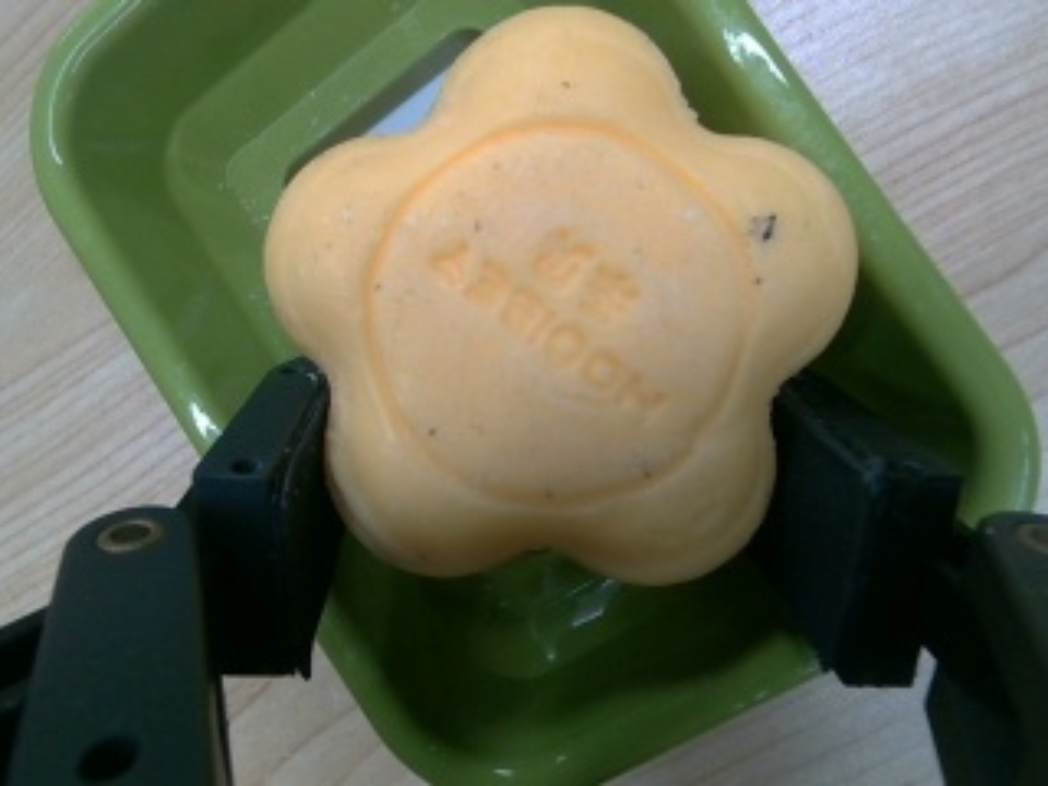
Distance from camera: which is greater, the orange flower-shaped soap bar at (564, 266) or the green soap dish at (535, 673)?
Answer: green soap dish
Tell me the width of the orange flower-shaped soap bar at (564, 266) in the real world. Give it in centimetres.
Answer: 5.6
